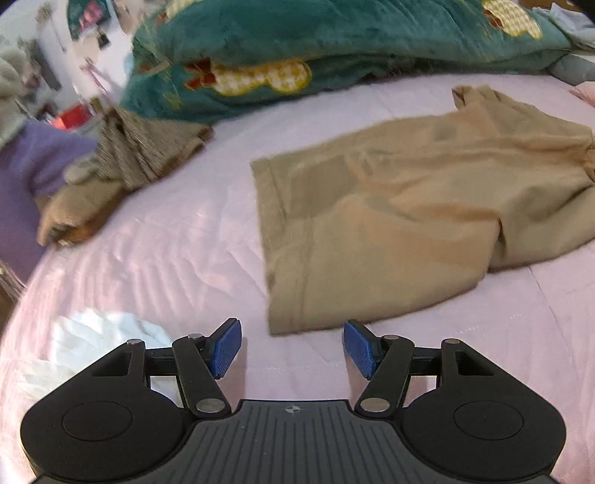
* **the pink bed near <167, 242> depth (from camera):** 30.9 cm
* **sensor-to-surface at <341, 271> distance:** 20.5 cm
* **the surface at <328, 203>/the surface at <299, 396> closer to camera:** the surface at <299, 396>
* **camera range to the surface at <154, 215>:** 36.5 cm
